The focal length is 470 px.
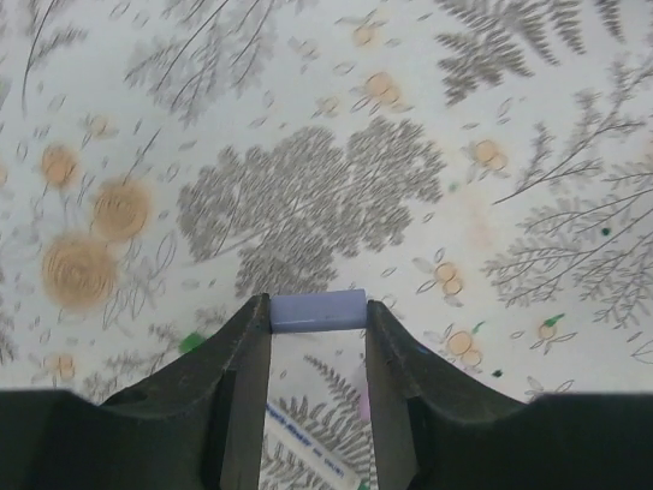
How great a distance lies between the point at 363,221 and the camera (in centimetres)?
23.1

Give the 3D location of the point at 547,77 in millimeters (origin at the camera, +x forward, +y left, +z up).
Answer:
(219, -103, 78)

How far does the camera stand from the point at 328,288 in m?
0.235

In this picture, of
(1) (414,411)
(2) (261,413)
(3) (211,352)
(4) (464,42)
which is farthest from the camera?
(4) (464,42)

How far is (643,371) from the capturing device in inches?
9.12

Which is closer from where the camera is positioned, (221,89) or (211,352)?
(211,352)

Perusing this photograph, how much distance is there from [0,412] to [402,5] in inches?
9.10

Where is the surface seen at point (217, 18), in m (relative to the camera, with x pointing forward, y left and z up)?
(0.224, 0.052, 0.108)

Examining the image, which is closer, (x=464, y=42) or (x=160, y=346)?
(x=464, y=42)

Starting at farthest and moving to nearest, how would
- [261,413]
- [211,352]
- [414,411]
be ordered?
[261,413], [211,352], [414,411]

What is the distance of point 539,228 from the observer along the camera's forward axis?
0.745 ft

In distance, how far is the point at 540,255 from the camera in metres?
0.228

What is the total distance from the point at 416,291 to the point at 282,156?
0.306 ft

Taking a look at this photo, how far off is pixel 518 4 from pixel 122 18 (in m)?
0.187

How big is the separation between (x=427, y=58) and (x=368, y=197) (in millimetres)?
70

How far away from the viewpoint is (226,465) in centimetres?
7.9

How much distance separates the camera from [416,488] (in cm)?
6.8

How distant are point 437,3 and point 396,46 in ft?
0.087

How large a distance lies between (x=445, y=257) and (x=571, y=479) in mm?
202

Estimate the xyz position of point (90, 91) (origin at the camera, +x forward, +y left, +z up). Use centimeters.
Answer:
(23.1, 11.6, 7.6)

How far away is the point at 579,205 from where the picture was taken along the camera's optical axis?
22.5cm

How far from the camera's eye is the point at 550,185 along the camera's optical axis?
0.225m

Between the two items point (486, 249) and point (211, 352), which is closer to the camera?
point (211, 352)
